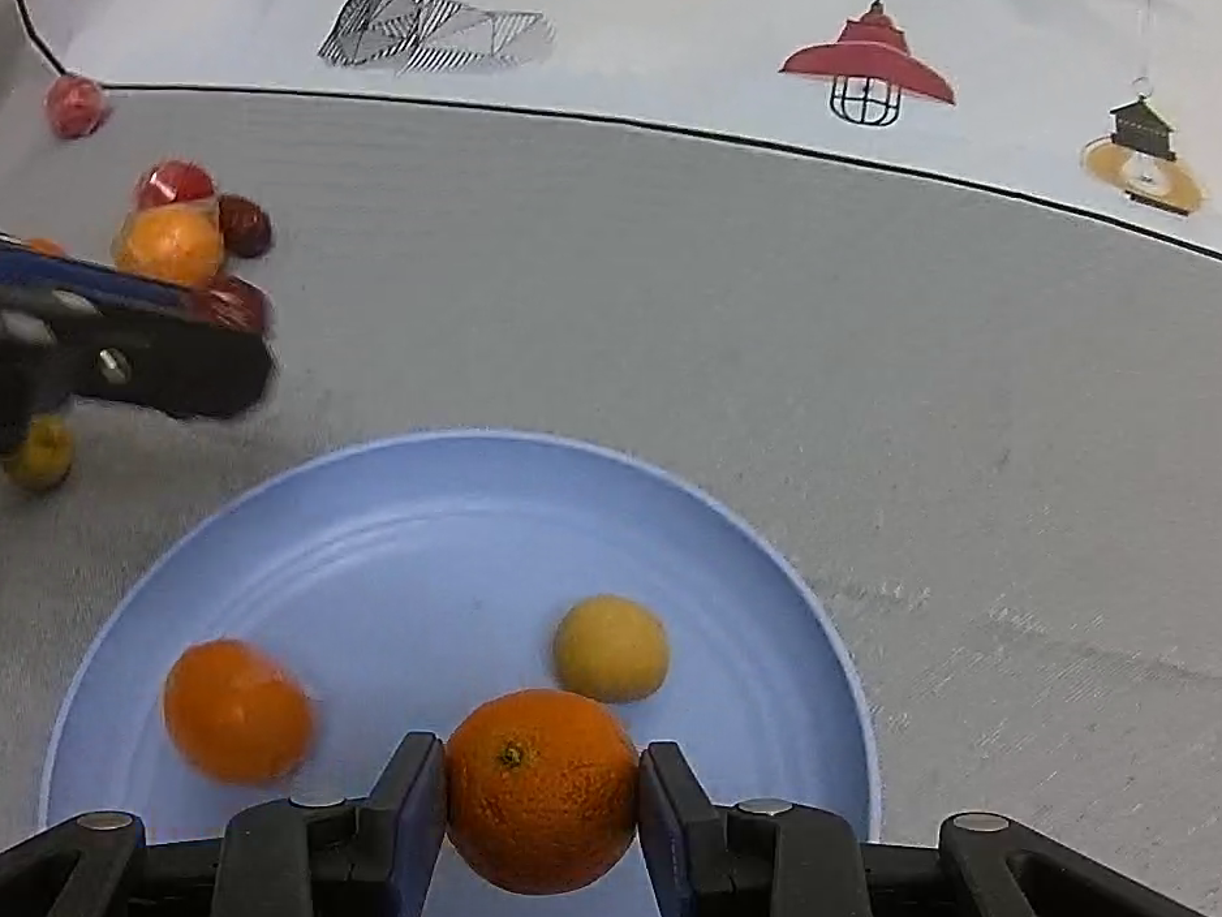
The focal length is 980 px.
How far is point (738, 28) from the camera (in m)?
0.42
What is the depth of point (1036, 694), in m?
0.24
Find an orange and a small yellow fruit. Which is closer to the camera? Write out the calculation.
Orange: pixel (541, 767), depth ≈ 14.7 cm
Small yellow fruit: pixel (614, 645), depth ≈ 23.5 cm
Compare the depths: 14.7 < 23.5
Closer: orange
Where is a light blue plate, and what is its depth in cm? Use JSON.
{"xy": [411, 573], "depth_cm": 27.0}
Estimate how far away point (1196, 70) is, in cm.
35.9
